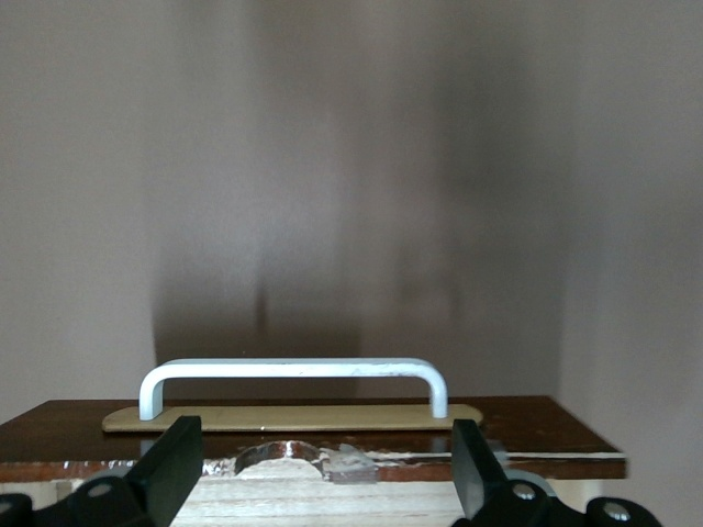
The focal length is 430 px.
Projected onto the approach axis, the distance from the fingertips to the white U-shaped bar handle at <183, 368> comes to 74 millimetres.
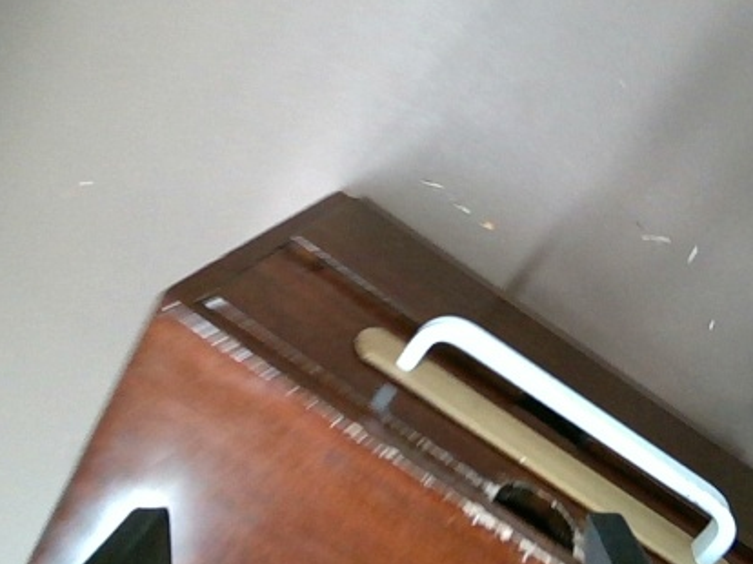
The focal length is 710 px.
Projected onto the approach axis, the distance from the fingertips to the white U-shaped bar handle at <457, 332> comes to 139 millimetres.
